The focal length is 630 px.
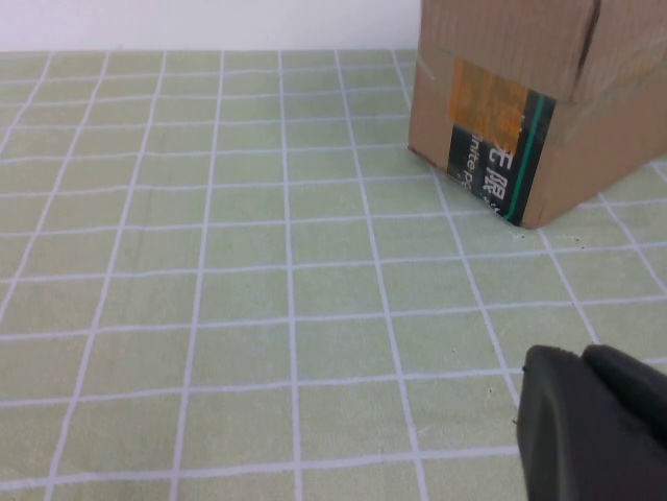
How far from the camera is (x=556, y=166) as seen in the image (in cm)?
33.8

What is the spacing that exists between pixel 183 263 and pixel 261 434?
0.406 feet

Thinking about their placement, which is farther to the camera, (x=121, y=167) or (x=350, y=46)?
(x=350, y=46)

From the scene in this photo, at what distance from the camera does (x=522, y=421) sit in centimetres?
11.5

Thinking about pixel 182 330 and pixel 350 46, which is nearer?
pixel 182 330

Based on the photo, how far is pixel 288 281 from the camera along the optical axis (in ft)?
1.131

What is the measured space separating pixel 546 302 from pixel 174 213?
22.4cm

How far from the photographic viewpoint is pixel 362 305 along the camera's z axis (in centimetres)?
33.0

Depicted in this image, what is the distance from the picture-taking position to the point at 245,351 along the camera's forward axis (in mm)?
307

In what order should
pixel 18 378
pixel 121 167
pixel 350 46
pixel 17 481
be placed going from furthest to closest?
pixel 350 46, pixel 121 167, pixel 18 378, pixel 17 481

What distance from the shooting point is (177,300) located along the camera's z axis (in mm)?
335

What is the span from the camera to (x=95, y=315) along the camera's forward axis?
0.327 metres

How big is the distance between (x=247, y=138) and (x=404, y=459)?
276 millimetres

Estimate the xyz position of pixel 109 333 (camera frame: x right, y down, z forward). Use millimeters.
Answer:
(-110, 34, 317)

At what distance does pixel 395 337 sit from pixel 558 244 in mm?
120

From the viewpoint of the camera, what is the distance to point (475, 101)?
14.12 inches

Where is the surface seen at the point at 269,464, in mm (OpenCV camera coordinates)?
(-25, 82, 262)

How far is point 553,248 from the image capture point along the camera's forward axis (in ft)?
1.185

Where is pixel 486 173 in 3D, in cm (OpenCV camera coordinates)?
(9.3, -5.4, 37.8)

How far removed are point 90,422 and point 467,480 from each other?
0.162m

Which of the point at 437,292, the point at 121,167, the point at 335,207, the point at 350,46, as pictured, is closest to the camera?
the point at 437,292

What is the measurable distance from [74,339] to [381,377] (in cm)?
15.2

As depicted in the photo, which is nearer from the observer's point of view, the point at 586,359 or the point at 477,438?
the point at 586,359
